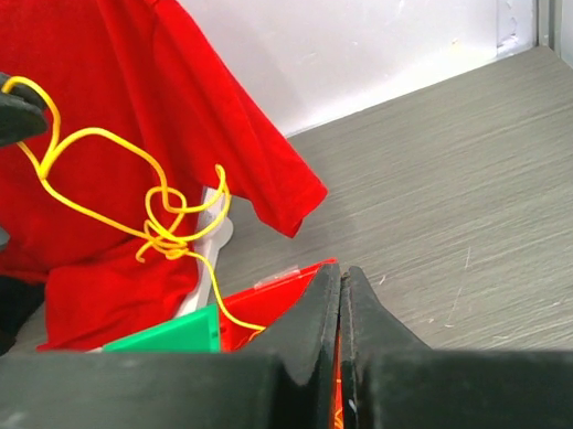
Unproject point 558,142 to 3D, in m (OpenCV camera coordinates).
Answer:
(0.321, -0.085, 0.528)

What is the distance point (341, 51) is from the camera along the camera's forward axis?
67.8cm

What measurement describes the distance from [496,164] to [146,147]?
1.263 feet

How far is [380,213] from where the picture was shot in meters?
0.560

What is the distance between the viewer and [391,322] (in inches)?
3.74

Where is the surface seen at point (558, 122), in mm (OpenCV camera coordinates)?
(334, -113, 549)

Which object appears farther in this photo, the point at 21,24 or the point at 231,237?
the point at 231,237

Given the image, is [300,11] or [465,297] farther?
[300,11]

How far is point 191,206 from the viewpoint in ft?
1.653

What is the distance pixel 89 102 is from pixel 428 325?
0.373 metres

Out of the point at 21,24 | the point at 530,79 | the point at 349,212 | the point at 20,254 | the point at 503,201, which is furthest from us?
the point at 20,254

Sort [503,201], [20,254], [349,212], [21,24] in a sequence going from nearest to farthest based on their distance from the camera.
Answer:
[21,24], [503,201], [349,212], [20,254]

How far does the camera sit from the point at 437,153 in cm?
59.1

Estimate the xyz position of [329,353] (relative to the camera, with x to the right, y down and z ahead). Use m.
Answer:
(0.008, 0.024, 0.081)

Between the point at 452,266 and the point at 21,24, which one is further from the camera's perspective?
the point at 452,266

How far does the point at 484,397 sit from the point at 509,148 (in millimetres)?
588

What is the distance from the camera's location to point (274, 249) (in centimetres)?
58.4

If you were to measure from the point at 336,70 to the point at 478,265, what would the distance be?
1.221 ft

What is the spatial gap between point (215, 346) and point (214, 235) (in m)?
0.204

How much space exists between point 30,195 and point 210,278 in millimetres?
233

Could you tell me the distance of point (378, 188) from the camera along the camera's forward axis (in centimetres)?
59.1

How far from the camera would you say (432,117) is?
2.103 ft

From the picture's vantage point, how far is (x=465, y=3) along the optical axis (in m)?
0.644
